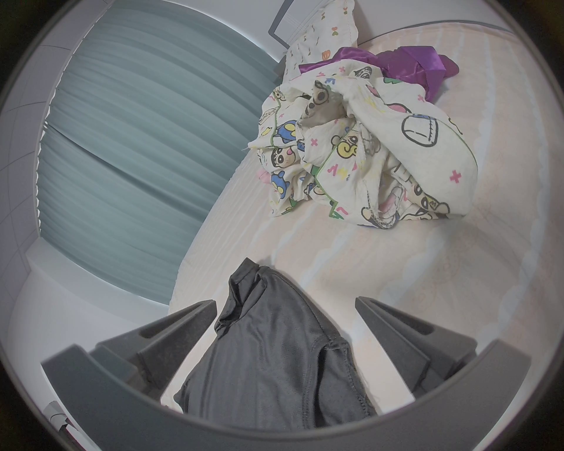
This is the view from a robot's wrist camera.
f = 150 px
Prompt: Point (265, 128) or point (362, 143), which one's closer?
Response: point (362, 143)

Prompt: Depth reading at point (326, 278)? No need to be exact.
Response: 151 millimetres

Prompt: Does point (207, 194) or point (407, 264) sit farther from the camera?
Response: point (207, 194)

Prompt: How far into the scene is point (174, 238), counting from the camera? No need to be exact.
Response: 1439 millimetres

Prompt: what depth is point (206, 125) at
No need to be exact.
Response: 1062 millimetres

